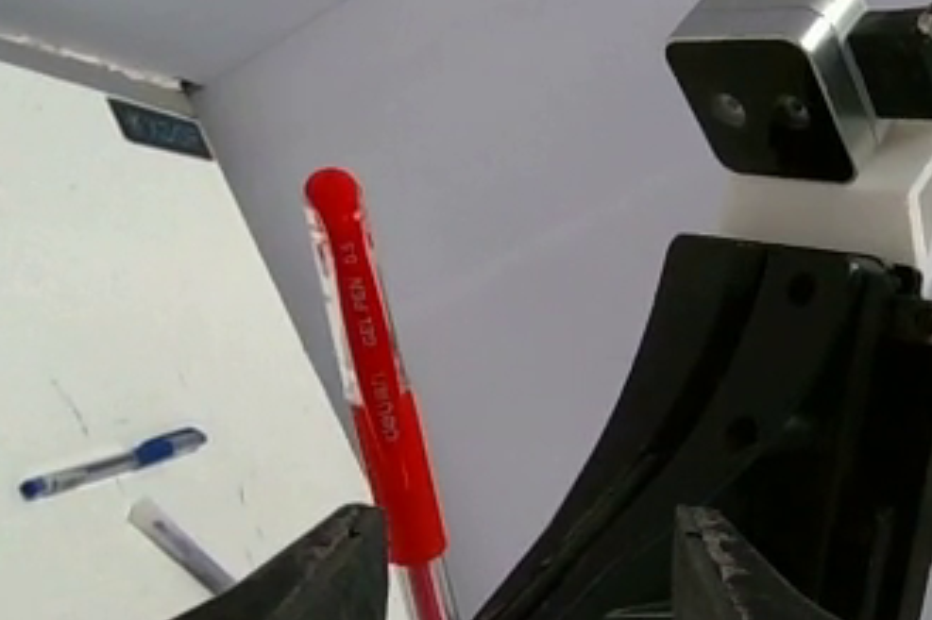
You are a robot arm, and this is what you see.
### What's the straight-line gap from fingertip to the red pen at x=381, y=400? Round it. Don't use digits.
four centimetres

